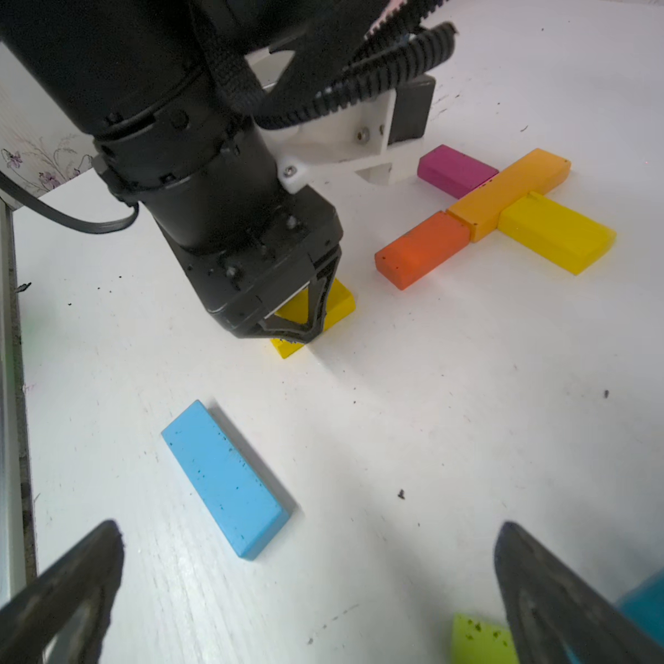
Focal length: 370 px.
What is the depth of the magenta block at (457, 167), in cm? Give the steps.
Physical size: about 3.4 cm
Endpoints: (445, 192), (465, 154)
Size in pixels = sqrt((465 - 445)^2 + (192 - 154)^2) = 43 px
Depth = focal length * physical size / size in pixels = 370 * 3.4 / 43 = 29.3 cm
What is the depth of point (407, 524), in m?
0.178
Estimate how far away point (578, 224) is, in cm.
23.7
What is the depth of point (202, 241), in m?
0.158
